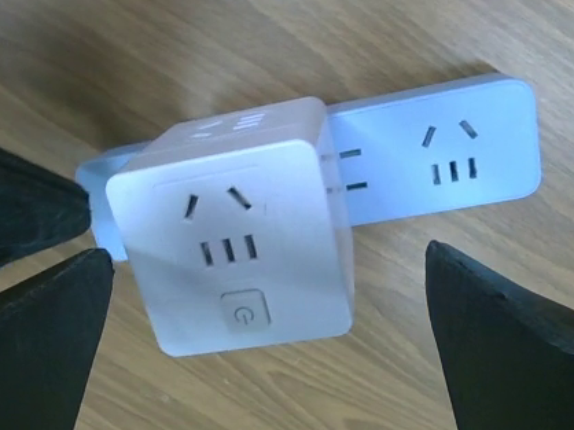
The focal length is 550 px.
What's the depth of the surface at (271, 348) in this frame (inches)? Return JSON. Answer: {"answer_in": 10.4}
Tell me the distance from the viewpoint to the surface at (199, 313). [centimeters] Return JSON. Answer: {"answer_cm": 15.6}
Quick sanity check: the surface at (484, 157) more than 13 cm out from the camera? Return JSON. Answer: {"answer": true}
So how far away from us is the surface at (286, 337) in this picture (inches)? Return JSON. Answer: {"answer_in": 6.1}
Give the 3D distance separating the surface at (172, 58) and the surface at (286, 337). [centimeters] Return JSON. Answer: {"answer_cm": 12.3}
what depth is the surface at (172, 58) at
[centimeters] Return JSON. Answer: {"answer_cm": 21.6}
